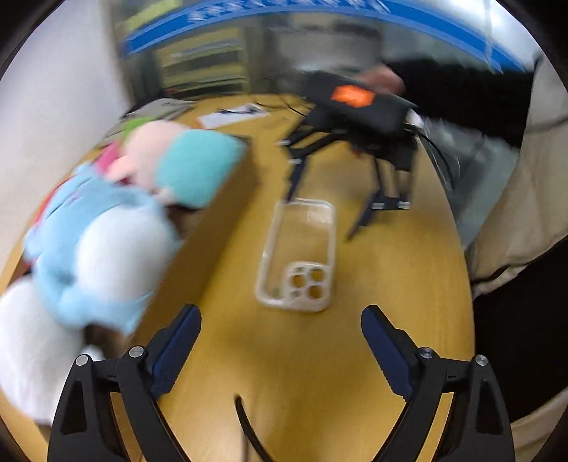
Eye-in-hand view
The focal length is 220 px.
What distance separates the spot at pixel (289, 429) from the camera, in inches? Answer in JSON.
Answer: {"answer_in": 4.9}
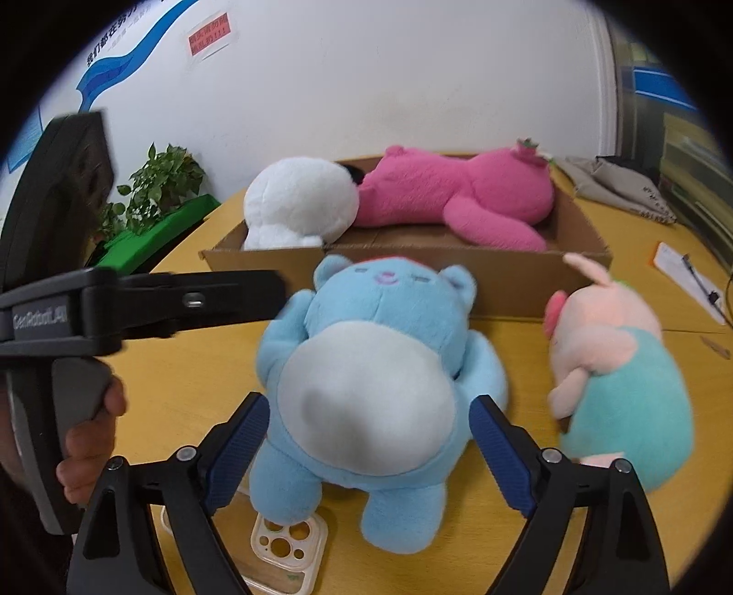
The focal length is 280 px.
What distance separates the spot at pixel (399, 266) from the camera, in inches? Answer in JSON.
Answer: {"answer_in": 6.9}
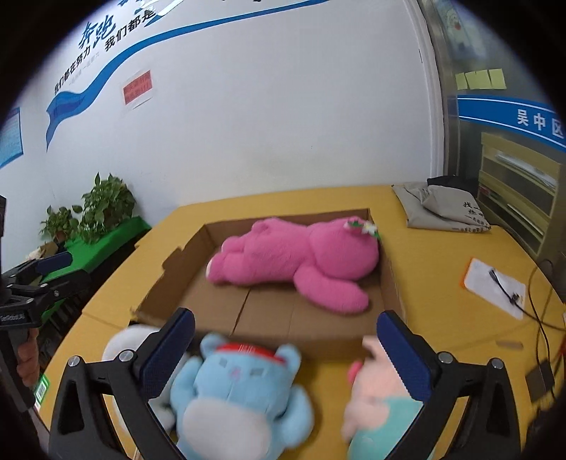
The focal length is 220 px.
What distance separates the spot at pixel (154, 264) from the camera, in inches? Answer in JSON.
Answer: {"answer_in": 23.7}
